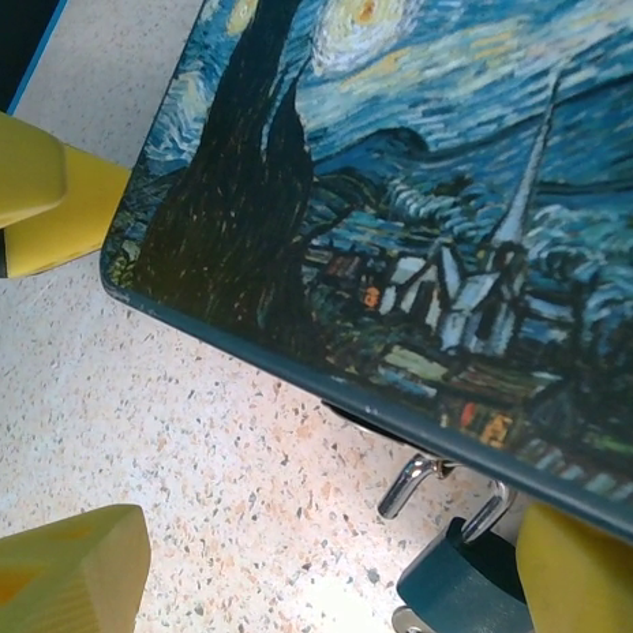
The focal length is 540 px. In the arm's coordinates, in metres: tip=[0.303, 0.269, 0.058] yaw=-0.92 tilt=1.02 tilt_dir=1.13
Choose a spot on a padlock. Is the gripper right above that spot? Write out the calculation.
Padlock: at (463, 587)
Going straight down, the gripper lands at: (427, 536)
Offset right in the picture ≈ 0.008 m
Offset up in the picture ≈ -0.010 m
Picture right, in the arm's axes = (cos(yaw), sin(yaw)) = (cos(-0.92), sin(-0.92)) = (0.606, -0.796)
Picture up, in the arm's axes = (-sin(yaw), cos(yaw)) = (0.796, 0.606)
Move = offset right × picture right + offset up × picture up = 0.008 × (0.606, -0.796) + (-0.010) × (0.796, 0.606) = (-0.003, -0.012) m
Target = tip + move = (0.303, 0.269) + (-0.003, -0.012) = (0.300, 0.257) m
Length of the move = √((-0.003)² + (-0.012)²) = 0.012 m
Lined up (within 0.02 m)? 0.012 < 0.02, so yes
